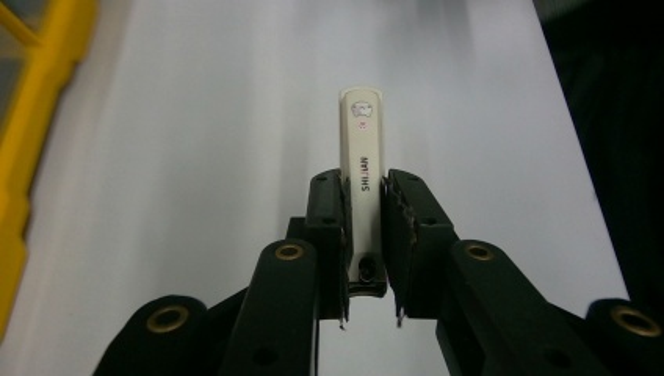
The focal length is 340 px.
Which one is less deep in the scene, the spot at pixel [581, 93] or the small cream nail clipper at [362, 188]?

small cream nail clipper at [362, 188]

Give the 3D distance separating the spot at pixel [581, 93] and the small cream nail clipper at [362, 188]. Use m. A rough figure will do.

0.29

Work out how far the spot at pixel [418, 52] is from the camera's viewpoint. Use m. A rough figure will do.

0.25

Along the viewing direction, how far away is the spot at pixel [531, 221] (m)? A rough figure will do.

0.21

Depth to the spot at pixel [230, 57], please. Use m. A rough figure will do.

0.25

